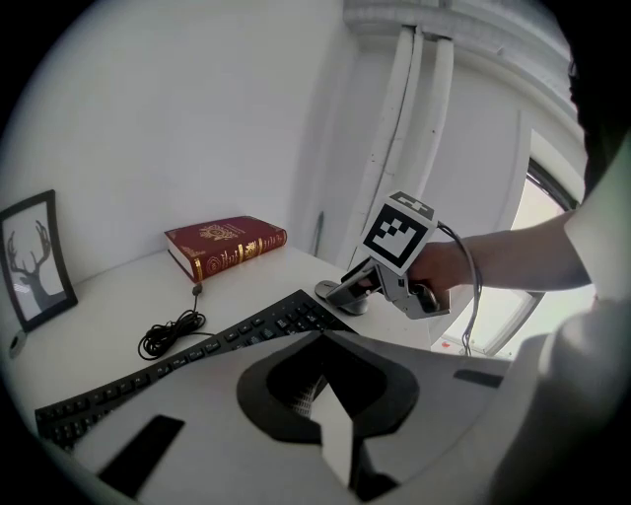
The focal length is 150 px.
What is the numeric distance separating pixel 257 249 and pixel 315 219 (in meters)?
0.632

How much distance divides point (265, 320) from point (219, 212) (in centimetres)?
36.0

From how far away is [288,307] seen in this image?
0.690ft

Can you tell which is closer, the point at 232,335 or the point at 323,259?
the point at 232,335

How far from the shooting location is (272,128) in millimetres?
397

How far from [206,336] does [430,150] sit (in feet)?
2.707

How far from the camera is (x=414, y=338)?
217 millimetres

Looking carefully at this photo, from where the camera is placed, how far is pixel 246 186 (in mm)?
427

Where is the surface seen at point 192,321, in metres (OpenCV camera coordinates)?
(-0.158, 0.086, 0.147)

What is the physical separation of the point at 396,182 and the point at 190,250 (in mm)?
709

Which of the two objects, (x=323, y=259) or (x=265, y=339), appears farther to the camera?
(x=323, y=259)

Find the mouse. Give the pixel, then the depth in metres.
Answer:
[352, 307], 0.238 metres

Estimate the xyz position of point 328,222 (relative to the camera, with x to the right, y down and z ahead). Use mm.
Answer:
(77, -197, 932)

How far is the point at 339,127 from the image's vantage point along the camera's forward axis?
70.6 cm

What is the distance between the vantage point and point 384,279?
0.163 meters

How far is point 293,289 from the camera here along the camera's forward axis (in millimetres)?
277

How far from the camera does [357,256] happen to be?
2.307 feet

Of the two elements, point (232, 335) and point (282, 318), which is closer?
point (232, 335)
